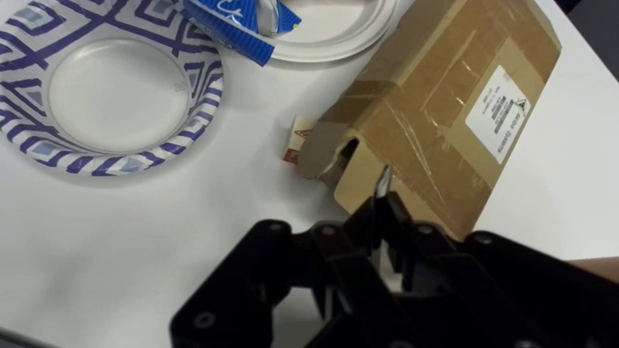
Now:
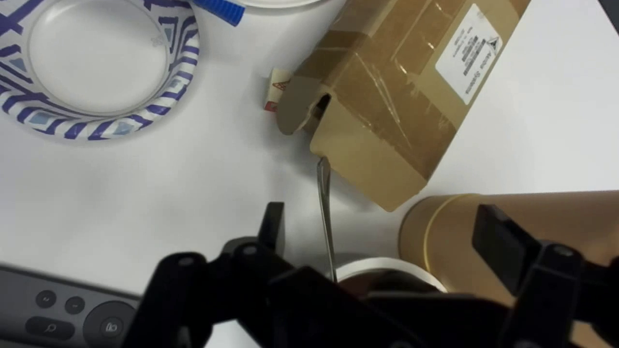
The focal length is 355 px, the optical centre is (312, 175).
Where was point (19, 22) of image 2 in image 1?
[46, 58]
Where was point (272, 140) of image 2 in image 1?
[289, 194]
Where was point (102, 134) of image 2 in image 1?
[108, 170]
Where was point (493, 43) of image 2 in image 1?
[521, 105]
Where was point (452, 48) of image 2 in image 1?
[481, 105]
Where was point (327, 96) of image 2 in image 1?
[354, 141]
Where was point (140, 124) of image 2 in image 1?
[151, 162]
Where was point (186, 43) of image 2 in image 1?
[210, 85]
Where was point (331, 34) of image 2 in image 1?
[358, 84]
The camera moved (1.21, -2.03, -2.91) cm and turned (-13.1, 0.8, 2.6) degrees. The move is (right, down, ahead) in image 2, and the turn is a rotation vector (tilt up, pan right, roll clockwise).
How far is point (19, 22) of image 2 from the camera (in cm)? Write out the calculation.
In image 1: (46, 58)
Lens distortion: small
With the camera's turn undone = (46, 58) rotated by (13.1, -0.8, -2.6) degrees = (1, -29)
Disparity in y = -29 - 22 = -51 px
Pixels from centre = -29 - 175 = -204 px
Depth = (focal length × move down - pixels from centre × move ahead) / disparity = (355 × (-2.03) - (-204) × (-2.91)) / (-51) = (-720.65 - 593.64) / (-51) = -1314.29 / (-51) = 25.8 cm
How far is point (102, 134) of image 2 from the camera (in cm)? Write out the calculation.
In image 1: (108, 170)
Lens distortion: small
With the camera's turn undone = (108, 170) rotated by (13.1, -0.8, -2.6) degrees = (94, 97)
Disparity in y = 97 - 134 = -37 px
Pixels from centre = 97 - 175 = -78 px
Depth = (focal length × move down - pixels from centre × move ahead) / disparity = (355 × (-2.03) - (-78) × (-2.91)) / (-37) = (-720.65 - 226.98) / (-37) = -947.63 / (-37) = 25.6 cm
